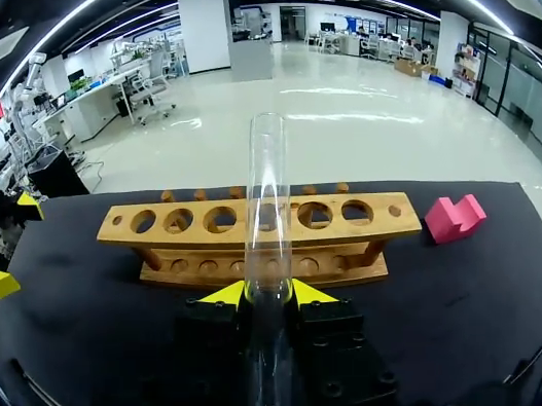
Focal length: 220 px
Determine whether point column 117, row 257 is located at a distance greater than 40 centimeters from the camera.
No

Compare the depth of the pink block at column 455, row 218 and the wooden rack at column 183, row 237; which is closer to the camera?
The wooden rack

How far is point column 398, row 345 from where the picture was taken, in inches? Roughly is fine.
5 inches

